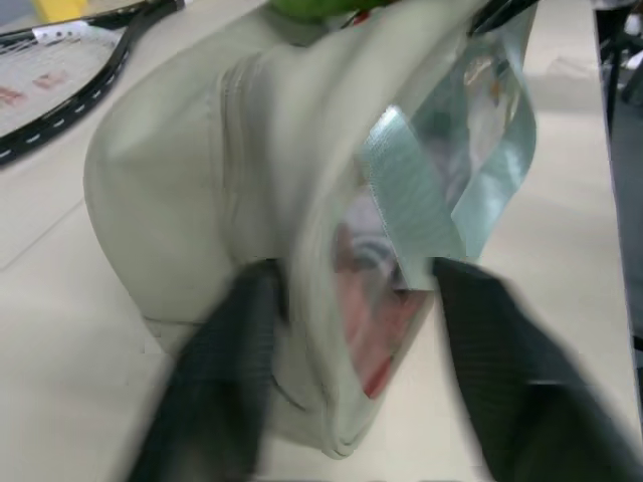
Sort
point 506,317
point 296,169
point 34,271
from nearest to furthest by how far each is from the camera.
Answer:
point 506,317, point 296,169, point 34,271

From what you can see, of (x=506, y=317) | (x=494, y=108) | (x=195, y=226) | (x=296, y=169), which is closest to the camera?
(x=506, y=317)

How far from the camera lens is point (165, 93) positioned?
117 mm

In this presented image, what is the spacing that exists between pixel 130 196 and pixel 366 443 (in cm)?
14.9

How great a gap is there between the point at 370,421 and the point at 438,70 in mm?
155

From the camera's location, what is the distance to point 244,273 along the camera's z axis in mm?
96

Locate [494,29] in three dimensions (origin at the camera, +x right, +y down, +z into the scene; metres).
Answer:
(0.076, -0.095, 0.172)

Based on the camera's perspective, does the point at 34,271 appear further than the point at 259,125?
Yes

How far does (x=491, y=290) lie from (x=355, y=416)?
0.340 feet

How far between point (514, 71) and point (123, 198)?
197 mm

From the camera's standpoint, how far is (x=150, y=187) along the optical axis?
0.122 metres

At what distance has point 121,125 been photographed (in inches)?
4.71

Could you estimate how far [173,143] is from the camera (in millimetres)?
117

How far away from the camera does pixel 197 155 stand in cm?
11.7

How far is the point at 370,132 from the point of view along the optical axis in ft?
0.328

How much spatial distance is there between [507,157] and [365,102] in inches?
5.90

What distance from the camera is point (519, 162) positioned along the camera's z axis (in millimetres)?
219

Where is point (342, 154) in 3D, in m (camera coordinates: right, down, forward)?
(0.005, -0.022, 0.095)

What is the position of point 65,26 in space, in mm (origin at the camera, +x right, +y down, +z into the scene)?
(-322, -275, 494)

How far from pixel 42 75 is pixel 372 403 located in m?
0.481

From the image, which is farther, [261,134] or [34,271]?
[34,271]

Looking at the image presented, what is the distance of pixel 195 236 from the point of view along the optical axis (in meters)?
0.125
